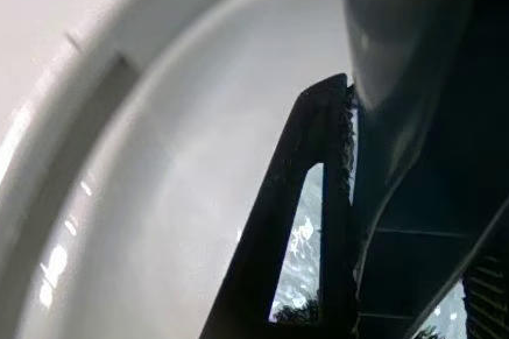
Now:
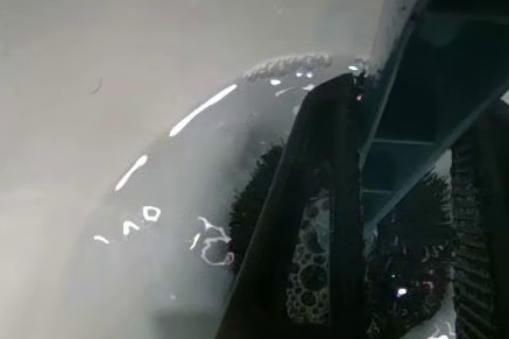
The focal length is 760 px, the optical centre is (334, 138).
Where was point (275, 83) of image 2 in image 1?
hidden
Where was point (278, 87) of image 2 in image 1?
hidden
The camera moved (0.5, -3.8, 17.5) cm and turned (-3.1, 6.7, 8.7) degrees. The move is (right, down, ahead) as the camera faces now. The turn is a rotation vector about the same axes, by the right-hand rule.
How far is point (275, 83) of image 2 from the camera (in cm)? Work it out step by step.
In image 1: hidden, so can't triangulate
Depth ≈ 25.1 cm
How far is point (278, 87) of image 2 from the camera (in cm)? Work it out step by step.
In image 1: hidden, so can't triangulate
Depth ≈ 25.2 cm
